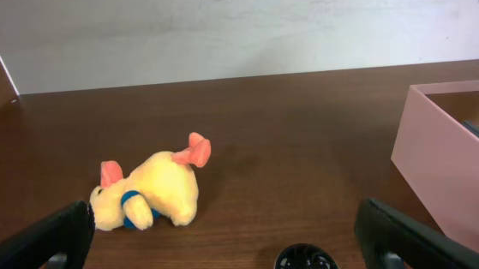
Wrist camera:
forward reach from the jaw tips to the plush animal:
15.2 cm
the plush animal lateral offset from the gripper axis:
7.0 cm to the left
